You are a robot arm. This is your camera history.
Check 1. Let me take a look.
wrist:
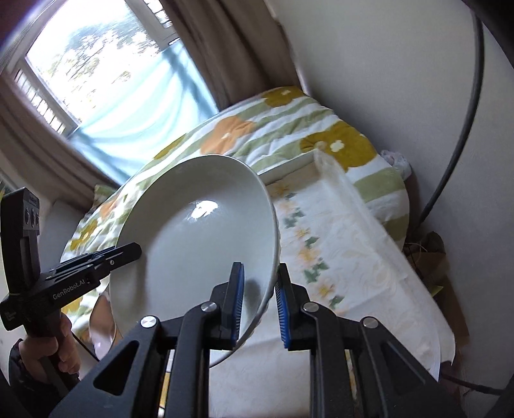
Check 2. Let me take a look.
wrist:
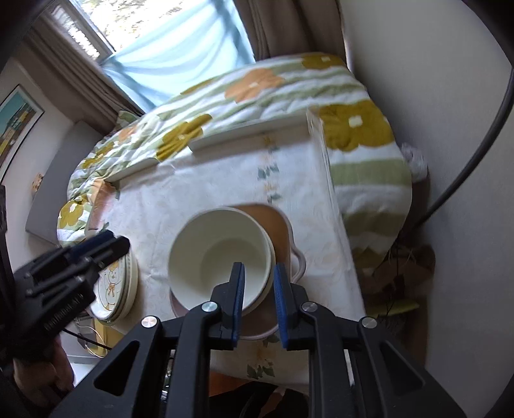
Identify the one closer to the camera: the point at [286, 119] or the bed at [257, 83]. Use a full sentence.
Checking the point at [286, 119] against the bed at [257, 83], the one with less depth is the point at [286, 119].
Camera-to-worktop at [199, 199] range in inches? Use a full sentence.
From the lens, the worktop at [199, 199] is about 13.0 in away.
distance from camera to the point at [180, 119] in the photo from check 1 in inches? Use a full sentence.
The point at [180, 119] in the photo from check 1 sits 48.3 in from the camera.
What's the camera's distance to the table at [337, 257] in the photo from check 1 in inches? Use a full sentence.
The camera is separated from the table at [337, 257] in the photo from check 1 by 10.2 in.
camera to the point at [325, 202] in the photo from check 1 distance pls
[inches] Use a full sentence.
In camera coordinates, the point at [325, 202] in the photo from check 1 has a depth of 12.2 in.
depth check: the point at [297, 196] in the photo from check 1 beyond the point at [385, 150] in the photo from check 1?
Nope
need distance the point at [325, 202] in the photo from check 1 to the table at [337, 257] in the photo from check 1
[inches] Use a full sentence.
The distance from the point at [325, 202] in the photo from check 1 to the table at [337, 257] in the photo from check 1 is 3.8 in.
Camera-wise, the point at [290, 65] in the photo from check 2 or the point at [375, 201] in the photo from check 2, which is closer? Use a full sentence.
Looking at the point at [290, 65] in the photo from check 2 and the point at [375, 201] in the photo from check 2, the camera sits closer to the point at [375, 201] in the photo from check 2.
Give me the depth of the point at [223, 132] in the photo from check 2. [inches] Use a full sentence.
The point at [223, 132] in the photo from check 2 appears at a camera distance of 13.4 in.
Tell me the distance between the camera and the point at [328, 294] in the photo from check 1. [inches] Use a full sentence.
The range from the camera to the point at [328, 294] in the photo from check 1 is 9.3 in.
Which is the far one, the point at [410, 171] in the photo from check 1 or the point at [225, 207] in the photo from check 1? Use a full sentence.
Between the point at [410, 171] in the photo from check 1 and the point at [225, 207] in the photo from check 1, the object deeper in the scene is the point at [410, 171] in the photo from check 1.
